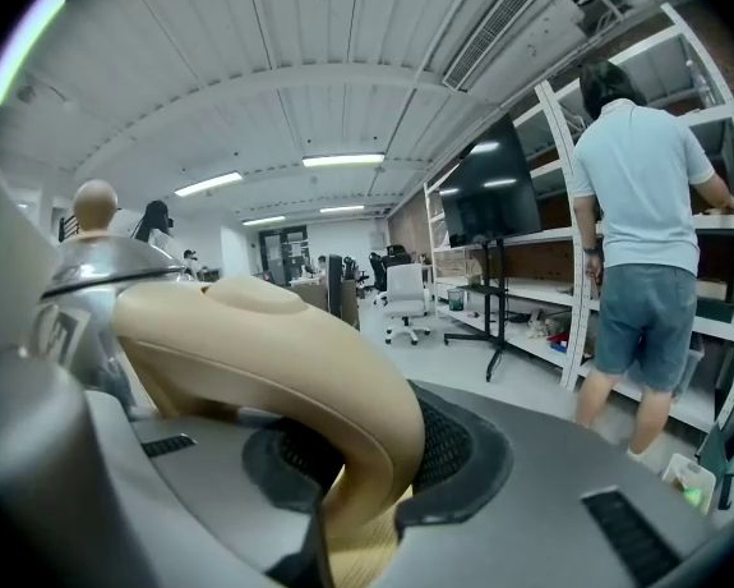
> For this image, is the handle @ (269, 345) less than 0.08 metres away from the camera?
yes
> The spot at (467, 201) farther than the spot at (295, 416) by (m)? Answer in a sentence.
The extra depth of the spot at (467, 201) over the spot at (295, 416) is 1.36 metres.
> Distance of the spot at (457, 256) from the lens (m)? Answer in a sentence.
The camera sees the spot at (457, 256) at a depth of 3.03 metres.
> How distant is the handle @ (269, 345) from the spot at (321, 175) (m)? Answer in a sentence.
distance from the spot at (321, 175) to the handle @ (269, 345) is roughly 4.47 metres
